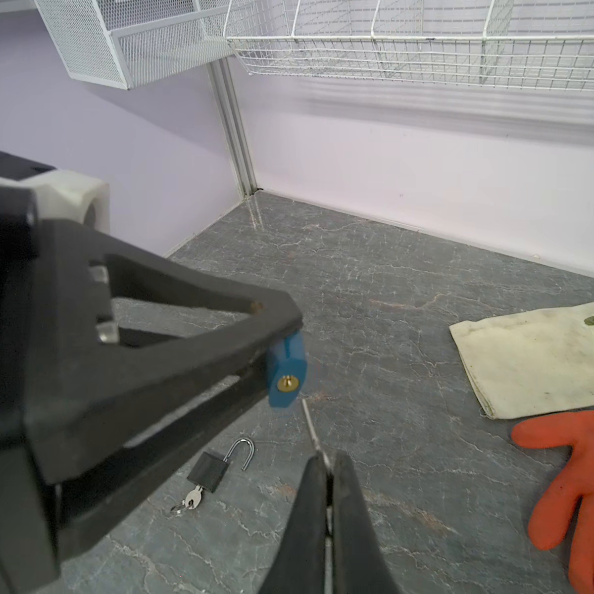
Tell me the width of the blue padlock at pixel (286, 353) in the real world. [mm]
14
